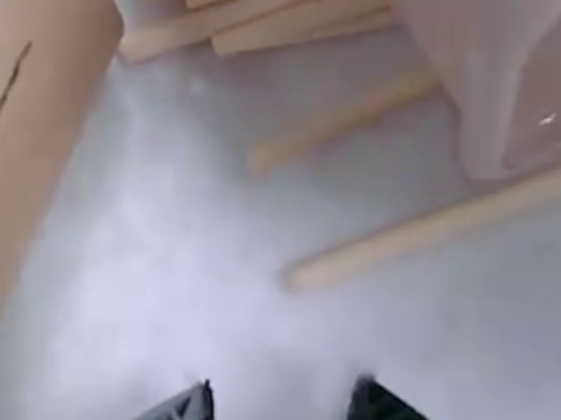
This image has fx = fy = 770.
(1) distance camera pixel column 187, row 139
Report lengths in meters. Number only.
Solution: 0.154
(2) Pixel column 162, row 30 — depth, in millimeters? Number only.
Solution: 158
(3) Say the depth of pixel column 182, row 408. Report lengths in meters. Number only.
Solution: 0.125
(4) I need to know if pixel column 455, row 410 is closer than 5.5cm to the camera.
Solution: No
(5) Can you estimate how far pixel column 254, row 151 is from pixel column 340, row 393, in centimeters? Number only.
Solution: 4.9
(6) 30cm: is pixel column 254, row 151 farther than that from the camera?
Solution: No
